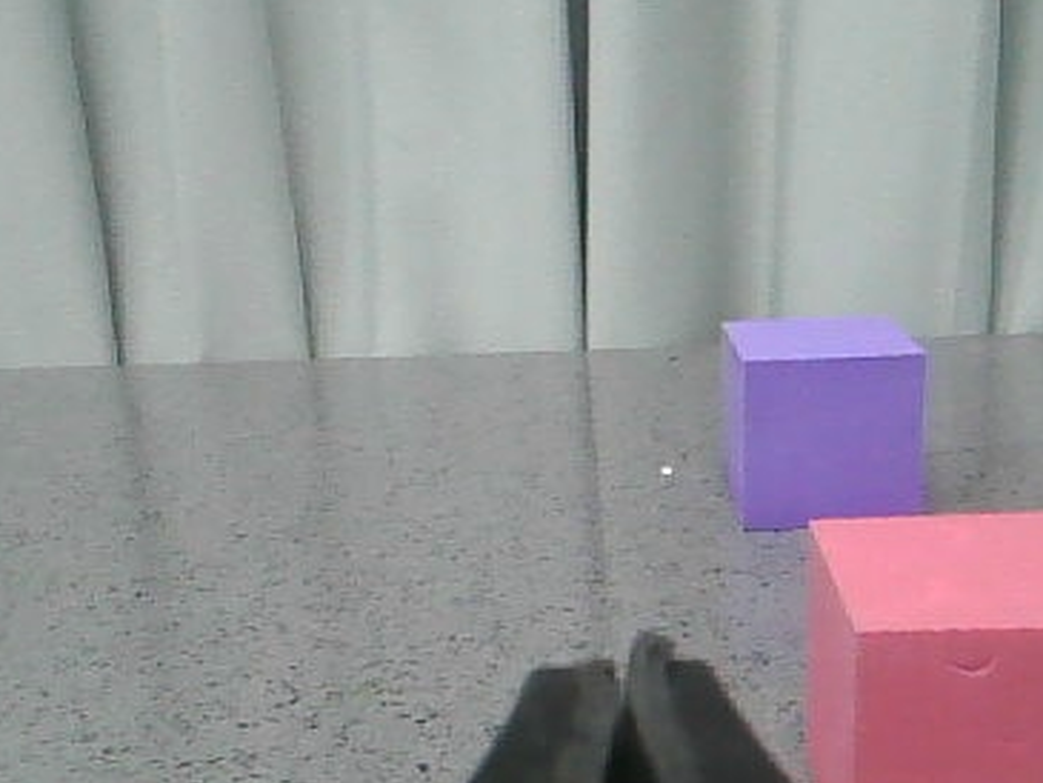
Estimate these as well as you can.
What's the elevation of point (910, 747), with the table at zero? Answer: about 3.5 cm
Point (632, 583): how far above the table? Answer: about 0.0 cm
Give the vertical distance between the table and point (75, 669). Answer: about 0.0 cm
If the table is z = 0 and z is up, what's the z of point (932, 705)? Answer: about 4.4 cm
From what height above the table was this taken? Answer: about 17.3 cm
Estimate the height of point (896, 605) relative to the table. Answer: about 6.0 cm
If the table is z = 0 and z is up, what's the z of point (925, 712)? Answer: about 4.3 cm
